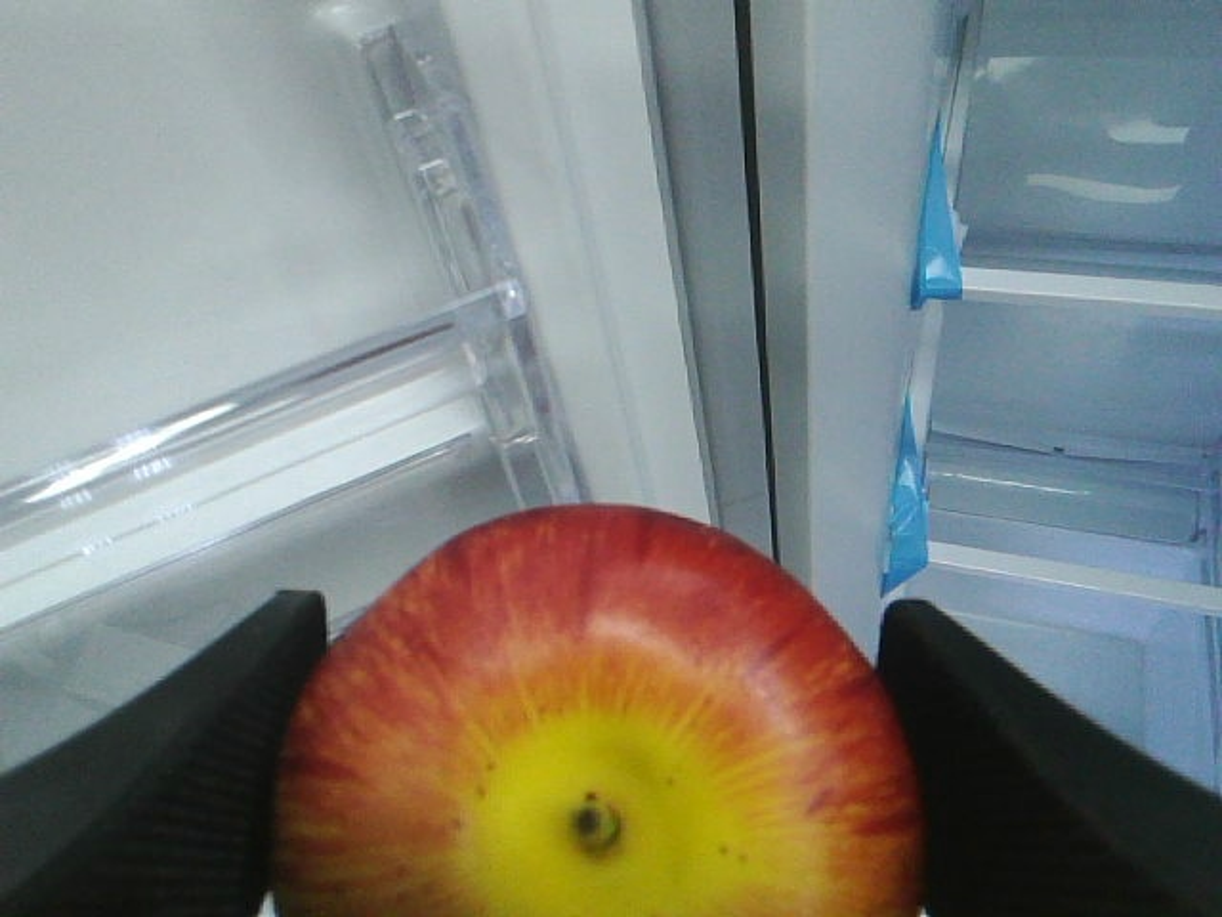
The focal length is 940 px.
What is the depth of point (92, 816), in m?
0.068
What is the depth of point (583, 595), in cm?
9.7
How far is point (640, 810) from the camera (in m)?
0.089
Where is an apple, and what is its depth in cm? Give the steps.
Location: (596, 715)
Endpoints: (294, 710), (892, 710)
Span in pixels = 892 − 294 = 598 px
Physical span ≈ 6.2 cm
Depth = focal length × physical span ÷ span in pixels = 940 × 6.2 ÷ 598 = 9.7 cm
